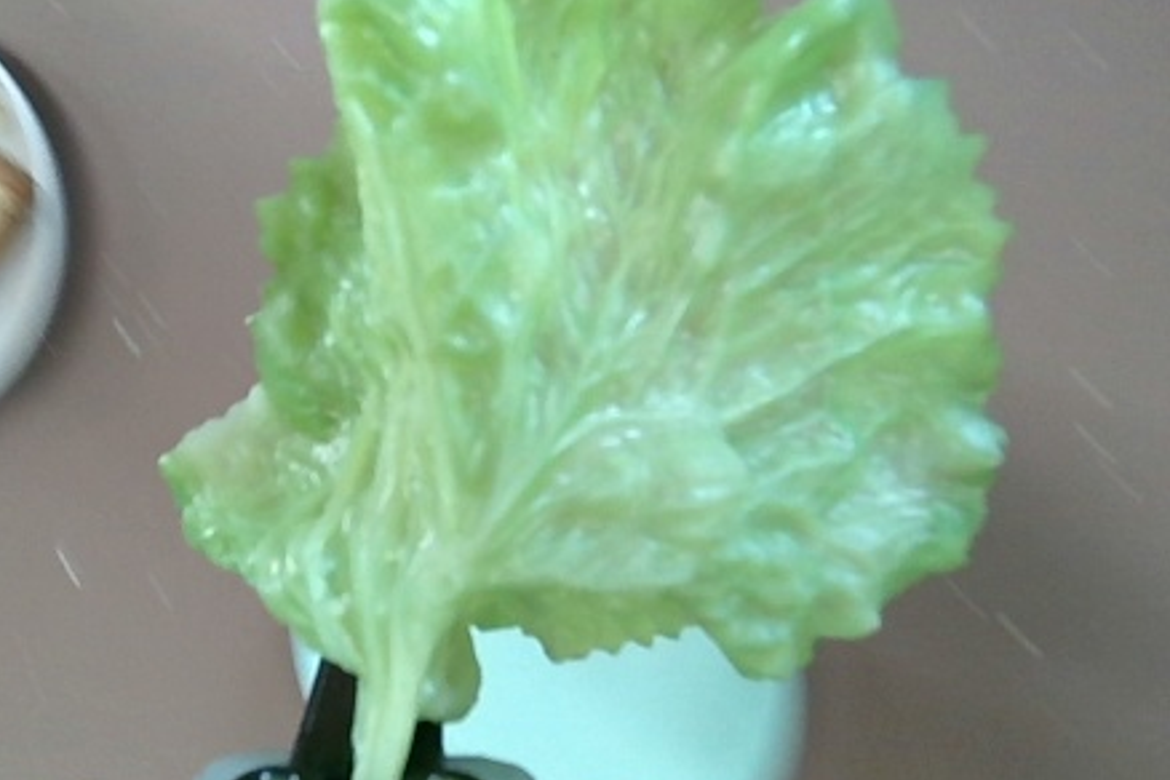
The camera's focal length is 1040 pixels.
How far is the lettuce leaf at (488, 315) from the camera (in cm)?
13.6
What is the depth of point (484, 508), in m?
0.13
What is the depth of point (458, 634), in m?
0.14
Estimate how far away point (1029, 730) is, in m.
0.39
